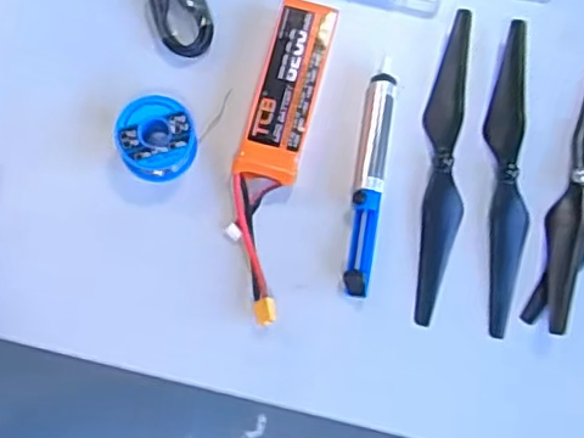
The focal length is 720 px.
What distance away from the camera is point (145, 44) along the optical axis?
53.8cm

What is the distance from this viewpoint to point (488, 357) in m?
0.491

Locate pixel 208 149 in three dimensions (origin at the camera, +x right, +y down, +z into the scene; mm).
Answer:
(-61, -51, 519)

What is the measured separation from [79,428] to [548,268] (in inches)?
34.44

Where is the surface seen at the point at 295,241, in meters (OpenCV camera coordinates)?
(0.002, 0.016, 0.508)

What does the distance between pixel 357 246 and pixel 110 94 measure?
216mm

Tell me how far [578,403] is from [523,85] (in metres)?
0.228

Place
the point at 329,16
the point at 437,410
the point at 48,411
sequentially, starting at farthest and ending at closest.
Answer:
the point at 48,411 > the point at 329,16 > the point at 437,410

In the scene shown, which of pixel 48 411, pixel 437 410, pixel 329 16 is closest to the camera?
pixel 437 410

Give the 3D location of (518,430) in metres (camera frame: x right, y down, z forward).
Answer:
(0.150, 0.139, 0.474)

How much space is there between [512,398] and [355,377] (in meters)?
0.106

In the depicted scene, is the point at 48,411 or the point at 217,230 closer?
the point at 217,230

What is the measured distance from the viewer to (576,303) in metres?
0.503

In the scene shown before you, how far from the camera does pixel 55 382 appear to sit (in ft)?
3.728

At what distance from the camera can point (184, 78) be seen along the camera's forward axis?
53.6 centimetres

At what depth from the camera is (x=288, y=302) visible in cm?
49.9

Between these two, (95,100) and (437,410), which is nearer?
(437,410)

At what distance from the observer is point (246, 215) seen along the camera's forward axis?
508 millimetres

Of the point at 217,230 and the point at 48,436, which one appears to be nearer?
the point at 217,230

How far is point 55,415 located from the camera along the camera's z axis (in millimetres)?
1139

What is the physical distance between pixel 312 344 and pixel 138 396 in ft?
2.444

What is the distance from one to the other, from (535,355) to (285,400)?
175mm

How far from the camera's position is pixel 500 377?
1.595ft
